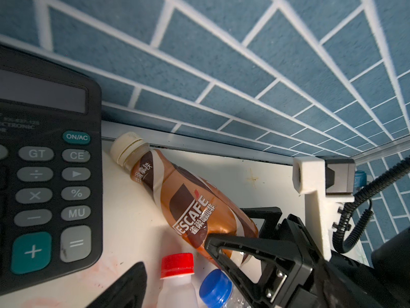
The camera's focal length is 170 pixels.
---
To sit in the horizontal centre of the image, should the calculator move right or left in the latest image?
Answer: right
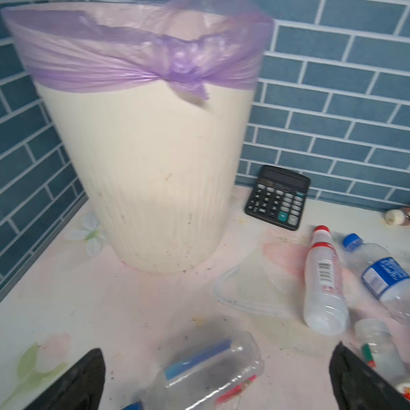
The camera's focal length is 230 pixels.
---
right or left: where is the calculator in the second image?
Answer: right
